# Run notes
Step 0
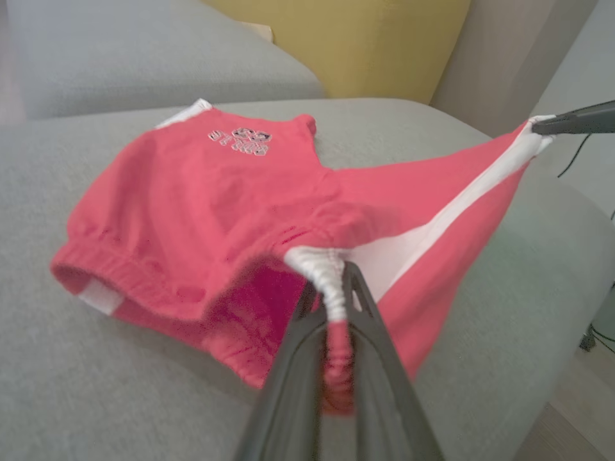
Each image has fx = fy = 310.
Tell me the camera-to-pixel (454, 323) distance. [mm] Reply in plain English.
Its depth is about 226 millimetres.

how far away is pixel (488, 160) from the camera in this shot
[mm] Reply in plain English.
Pixel (488, 160) sits about 248 millimetres away.

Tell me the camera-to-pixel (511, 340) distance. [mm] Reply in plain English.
Roughly 236 millimetres.

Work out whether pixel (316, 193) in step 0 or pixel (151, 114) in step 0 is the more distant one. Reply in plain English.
Pixel (151, 114) in step 0 is further away.

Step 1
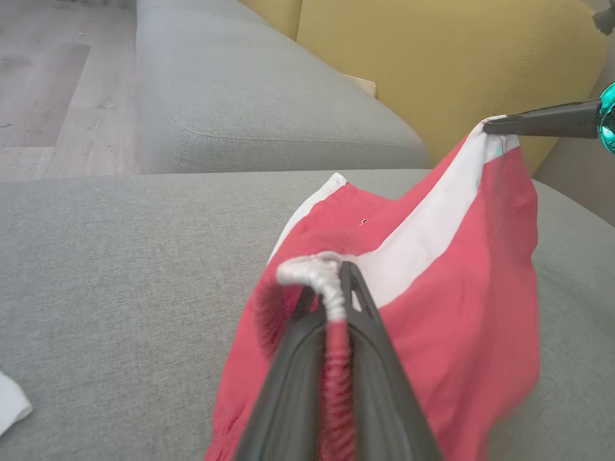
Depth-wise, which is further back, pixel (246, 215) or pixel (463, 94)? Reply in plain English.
Pixel (463, 94) is further away.

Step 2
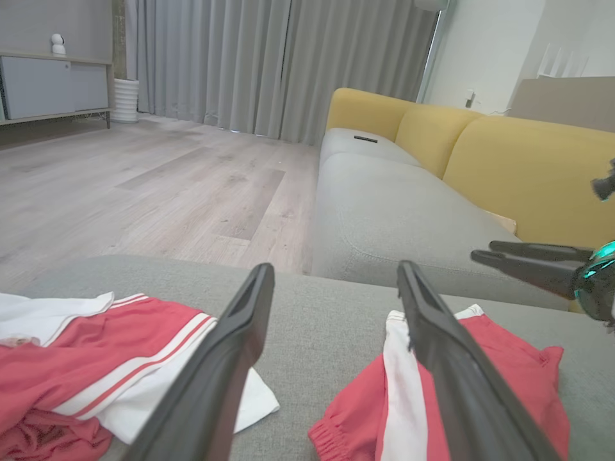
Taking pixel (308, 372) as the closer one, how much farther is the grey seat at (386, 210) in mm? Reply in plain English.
I'd say 523 millimetres.

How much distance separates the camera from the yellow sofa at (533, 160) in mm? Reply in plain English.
Roughly 939 millimetres from the viewpoint.

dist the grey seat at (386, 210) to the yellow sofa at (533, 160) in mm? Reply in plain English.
That's roughly 561 millimetres.

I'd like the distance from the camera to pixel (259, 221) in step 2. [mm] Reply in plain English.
The depth is 1497 millimetres.

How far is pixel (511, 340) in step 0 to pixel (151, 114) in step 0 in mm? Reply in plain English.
Somewhere around 433 millimetres.

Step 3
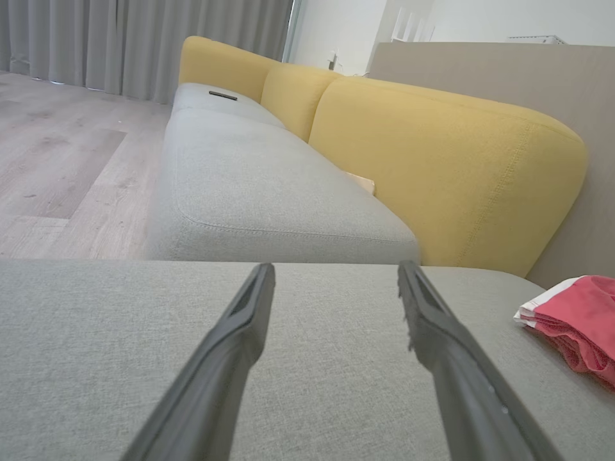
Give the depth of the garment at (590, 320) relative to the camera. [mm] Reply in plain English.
Looks like 300 millimetres.

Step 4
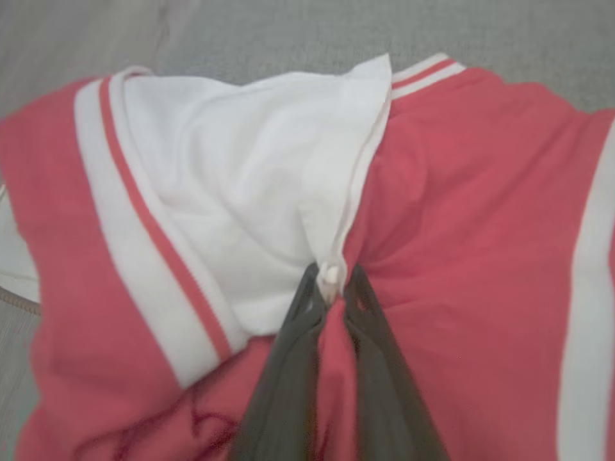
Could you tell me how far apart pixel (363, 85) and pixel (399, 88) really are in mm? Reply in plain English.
Just about 17 millimetres.

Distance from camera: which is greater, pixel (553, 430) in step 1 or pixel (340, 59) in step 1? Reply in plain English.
The farther one is pixel (340, 59) in step 1.

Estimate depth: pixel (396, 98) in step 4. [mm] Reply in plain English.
I'd estimate 125 millimetres.

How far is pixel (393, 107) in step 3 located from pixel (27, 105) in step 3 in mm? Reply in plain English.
approx 2316 millimetres

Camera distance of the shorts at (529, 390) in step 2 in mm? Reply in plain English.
Looks like 232 millimetres.

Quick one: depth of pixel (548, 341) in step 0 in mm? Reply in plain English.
Looks like 246 millimetres.

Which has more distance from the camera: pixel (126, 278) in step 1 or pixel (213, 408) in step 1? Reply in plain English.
My answer is pixel (126, 278) in step 1.

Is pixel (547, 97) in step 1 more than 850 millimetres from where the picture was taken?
no

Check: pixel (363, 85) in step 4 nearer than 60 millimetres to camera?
no

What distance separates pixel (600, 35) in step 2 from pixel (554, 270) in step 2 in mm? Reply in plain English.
roughly 1937 millimetres

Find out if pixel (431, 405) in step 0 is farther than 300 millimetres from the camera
no

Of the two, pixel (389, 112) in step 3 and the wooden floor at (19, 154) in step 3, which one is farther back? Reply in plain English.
I think the wooden floor at (19, 154) in step 3.

